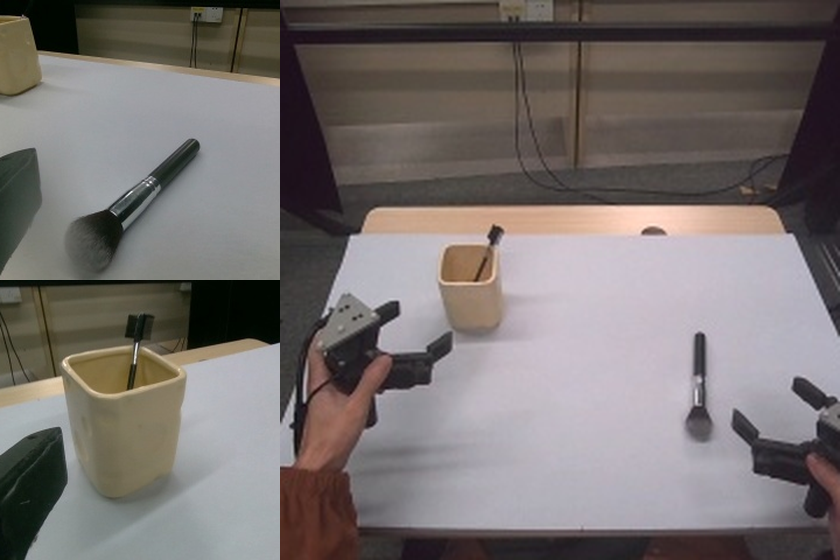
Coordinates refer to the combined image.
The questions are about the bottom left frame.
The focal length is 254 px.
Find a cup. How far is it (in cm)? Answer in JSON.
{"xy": [124, 422], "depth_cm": 17.7}
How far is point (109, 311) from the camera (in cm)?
148.8
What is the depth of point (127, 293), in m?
1.501
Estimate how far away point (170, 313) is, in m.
1.780
